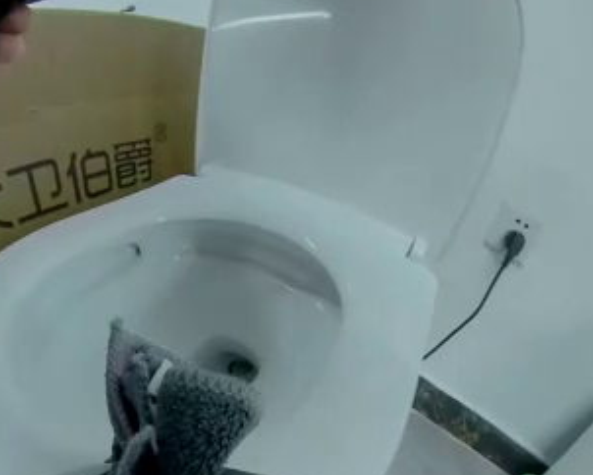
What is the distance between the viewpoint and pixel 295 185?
410mm

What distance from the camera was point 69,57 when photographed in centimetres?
29.2

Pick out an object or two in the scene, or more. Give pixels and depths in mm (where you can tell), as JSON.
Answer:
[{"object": "grey cloth", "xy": [181, 415]}, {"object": "large cardboard box", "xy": [38, 181], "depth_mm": 292}]

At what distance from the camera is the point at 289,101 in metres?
0.381

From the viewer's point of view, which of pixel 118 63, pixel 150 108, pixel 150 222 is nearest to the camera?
pixel 150 222

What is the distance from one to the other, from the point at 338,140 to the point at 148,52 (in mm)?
304

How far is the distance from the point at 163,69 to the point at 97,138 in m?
0.161

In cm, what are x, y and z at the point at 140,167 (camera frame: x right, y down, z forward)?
(-24.2, -12.7, 44.9)

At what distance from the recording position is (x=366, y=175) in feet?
1.206

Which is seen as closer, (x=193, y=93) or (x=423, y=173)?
(x=423, y=173)

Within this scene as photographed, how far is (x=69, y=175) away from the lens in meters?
0.335

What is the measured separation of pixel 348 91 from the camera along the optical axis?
353 millimetres

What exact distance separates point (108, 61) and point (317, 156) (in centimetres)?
30.4

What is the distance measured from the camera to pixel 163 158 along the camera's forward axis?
1.606 feet

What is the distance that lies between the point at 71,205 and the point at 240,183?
0.244 meters

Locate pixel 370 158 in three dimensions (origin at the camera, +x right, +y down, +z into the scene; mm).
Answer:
(83, -88, 361)

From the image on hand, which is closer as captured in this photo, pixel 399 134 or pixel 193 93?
pixel 399 134

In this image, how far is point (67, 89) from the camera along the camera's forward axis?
302 mm
